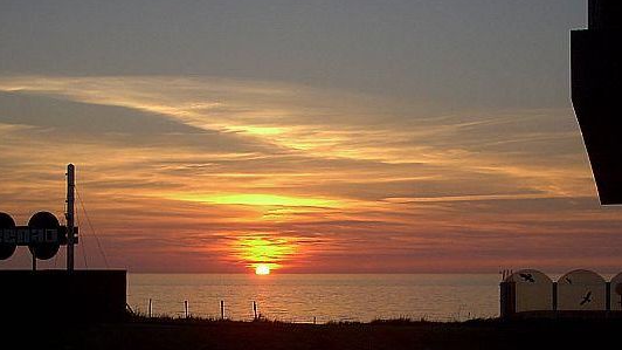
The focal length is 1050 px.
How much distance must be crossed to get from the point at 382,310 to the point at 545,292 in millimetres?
42352

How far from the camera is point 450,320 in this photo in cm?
3921

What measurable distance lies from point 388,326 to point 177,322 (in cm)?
631

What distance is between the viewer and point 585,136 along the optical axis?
11.7m

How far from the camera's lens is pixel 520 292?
35.5m

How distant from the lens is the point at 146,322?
103 feet

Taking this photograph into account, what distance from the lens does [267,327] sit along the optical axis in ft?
95.5

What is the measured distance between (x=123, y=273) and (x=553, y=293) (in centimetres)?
1449

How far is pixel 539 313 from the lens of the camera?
34.7m

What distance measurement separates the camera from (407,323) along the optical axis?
104ft

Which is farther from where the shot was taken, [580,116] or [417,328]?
[417,328]

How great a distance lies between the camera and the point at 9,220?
1360 inches

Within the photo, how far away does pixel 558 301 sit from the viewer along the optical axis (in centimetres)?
3574

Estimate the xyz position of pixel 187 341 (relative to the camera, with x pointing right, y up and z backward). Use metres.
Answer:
(-2.79, -3.76, -23.71)

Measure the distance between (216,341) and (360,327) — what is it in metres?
6.75

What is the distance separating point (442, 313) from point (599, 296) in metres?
36.4

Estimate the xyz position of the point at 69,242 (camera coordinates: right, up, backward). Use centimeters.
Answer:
(-757, -212, -3282)

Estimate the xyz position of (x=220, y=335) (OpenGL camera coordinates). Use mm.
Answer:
(-2166, -3829, -25038)

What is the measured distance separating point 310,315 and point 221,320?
28.9 meters
